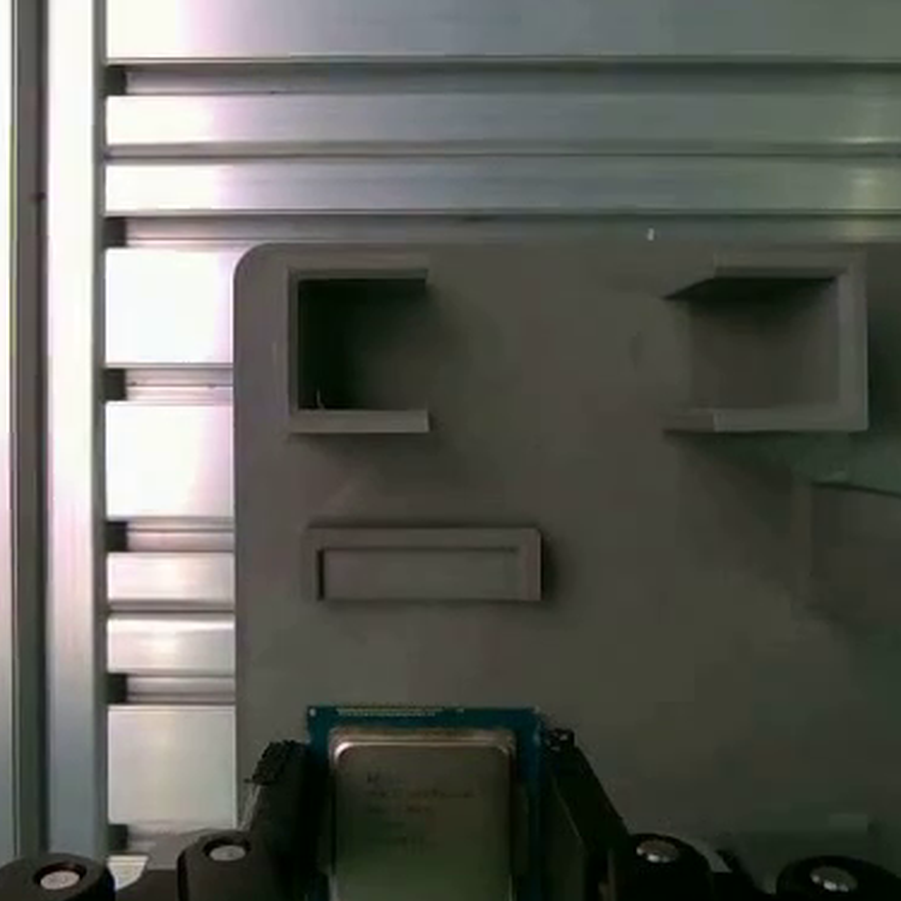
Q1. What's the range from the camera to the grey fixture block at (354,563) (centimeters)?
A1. 23.1 cm

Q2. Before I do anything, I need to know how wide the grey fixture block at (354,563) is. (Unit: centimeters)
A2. 1.8 cm

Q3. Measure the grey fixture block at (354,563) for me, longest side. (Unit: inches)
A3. 2.2 in

